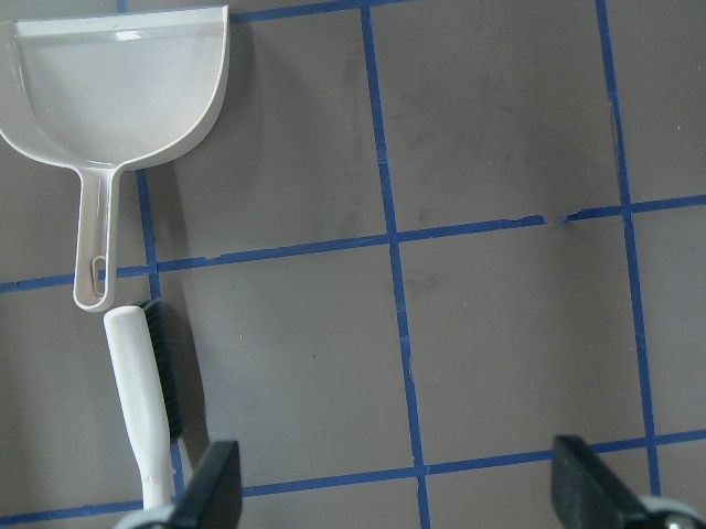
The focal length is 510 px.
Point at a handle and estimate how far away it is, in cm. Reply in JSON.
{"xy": [96, 243], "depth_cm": 46.2}
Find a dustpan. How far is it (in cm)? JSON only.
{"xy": [106, 96], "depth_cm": 51.2}
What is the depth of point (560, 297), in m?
0.518
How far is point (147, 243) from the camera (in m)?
0.517
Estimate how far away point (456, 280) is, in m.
0.518
